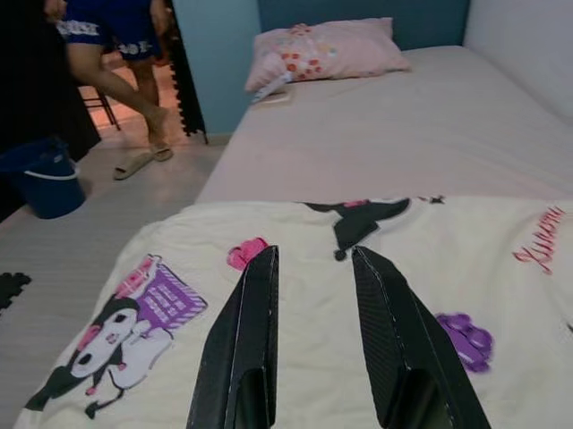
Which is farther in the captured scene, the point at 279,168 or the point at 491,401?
the point at 279,168

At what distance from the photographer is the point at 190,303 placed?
51.2 centimetres

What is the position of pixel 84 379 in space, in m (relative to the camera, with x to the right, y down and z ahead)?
(-0.243, 0.200, 0.442)

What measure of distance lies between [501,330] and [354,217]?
26.1cm

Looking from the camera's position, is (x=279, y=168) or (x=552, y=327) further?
(x=279, y=168)

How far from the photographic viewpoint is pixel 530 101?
102.7 centimetres

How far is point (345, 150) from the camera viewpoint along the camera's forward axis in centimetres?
91.0

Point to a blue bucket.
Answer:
[47, 174]

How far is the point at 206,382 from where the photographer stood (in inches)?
2.64

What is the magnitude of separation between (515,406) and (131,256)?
62.2cm

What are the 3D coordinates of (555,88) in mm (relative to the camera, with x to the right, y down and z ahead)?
(684, -318, 946)

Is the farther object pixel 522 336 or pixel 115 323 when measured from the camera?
pixel 115 323

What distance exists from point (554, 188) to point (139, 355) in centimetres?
77.7

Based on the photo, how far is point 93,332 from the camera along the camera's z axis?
0.516 m

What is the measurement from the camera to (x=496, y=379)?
14.72 inches

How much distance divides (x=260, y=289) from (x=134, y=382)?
417 mm

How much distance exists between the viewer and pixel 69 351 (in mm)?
543

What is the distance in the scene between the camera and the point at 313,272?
530 millimetres
